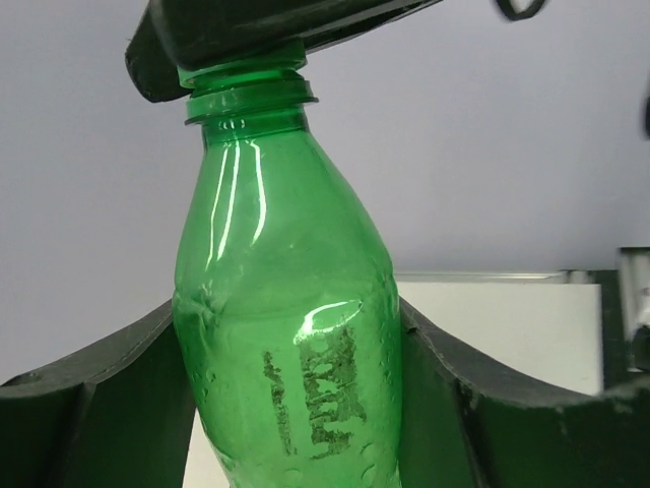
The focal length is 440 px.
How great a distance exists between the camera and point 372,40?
2.373ft

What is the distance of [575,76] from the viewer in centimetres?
63.9

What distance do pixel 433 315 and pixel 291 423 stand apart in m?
0.737

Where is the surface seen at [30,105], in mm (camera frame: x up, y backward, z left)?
(205, -633, 435)

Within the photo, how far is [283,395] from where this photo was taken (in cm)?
9.3

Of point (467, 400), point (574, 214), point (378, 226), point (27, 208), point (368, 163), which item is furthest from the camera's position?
point (378, 226)

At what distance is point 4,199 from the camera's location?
0.601 metres

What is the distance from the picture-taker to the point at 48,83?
0.653 meters

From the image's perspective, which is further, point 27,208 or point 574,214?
point 574,214

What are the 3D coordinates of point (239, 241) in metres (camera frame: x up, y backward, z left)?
(0.001, -0.092, 0.018)

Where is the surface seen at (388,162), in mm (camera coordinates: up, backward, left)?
(155, -844, -120)

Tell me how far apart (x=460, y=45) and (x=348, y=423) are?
27.59 inches

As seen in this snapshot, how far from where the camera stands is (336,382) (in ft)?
0.309

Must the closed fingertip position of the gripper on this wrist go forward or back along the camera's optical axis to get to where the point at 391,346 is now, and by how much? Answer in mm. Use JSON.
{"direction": "back", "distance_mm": 44}

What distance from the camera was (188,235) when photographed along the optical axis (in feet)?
0.327

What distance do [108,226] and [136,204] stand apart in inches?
2.71

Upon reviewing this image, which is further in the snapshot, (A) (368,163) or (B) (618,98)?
(A) (368,163)

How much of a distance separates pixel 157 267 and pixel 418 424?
800 millimetres

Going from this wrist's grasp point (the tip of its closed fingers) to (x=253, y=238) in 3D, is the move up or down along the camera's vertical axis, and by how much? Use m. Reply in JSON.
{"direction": "up", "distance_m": 0.020}

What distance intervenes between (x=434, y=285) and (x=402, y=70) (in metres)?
0.400

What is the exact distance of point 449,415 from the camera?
0.076 metres

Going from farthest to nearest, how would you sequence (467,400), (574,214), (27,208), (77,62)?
(574,214) > (77,62) > (27,208) > (467,400)

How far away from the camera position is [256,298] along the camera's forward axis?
91mm

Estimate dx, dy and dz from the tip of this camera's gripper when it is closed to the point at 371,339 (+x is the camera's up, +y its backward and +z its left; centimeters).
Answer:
(-0.2, 5.1, -2.0)

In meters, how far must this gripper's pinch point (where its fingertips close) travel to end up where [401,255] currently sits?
0.832

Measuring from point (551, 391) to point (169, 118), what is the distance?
2.935ft

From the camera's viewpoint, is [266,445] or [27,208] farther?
[27,208]
